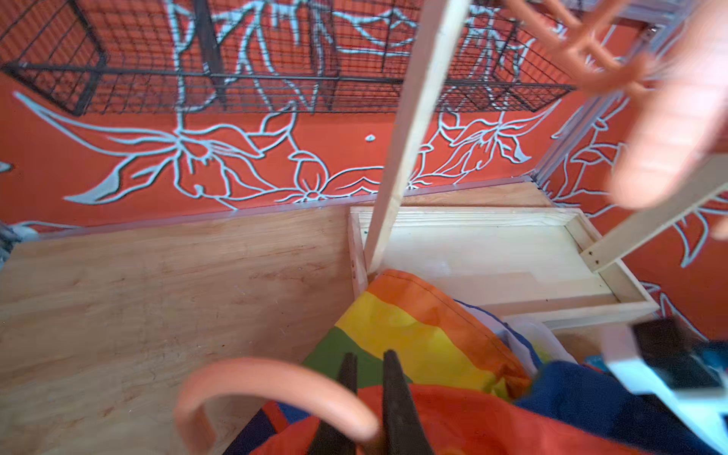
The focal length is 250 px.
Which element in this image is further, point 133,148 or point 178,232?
point 178,232

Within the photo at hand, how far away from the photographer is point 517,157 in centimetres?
70.4

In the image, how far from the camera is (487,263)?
0.525 metres

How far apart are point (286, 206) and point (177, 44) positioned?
0.301 meters

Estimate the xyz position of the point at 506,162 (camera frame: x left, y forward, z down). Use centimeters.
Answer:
(-37.9, 70.0, -14.9)

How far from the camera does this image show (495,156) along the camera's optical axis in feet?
2.203

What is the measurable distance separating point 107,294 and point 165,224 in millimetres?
131

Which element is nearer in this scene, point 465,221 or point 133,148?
point 133,148

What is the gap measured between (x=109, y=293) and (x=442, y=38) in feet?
1.751

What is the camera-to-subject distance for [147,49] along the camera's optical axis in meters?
0.301

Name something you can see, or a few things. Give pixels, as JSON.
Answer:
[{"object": "thin orange plastic hanger", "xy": [268, 378]}]

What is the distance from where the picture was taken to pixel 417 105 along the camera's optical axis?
21.4cm

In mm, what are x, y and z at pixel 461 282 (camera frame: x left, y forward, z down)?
(-179, 490, 112)

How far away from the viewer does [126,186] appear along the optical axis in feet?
1.391

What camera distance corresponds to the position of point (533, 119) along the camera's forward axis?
61.5 centimetres

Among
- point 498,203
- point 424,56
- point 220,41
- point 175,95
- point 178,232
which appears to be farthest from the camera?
point 498,203

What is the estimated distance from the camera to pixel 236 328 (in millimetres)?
381

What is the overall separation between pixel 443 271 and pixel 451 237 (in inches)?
3.41
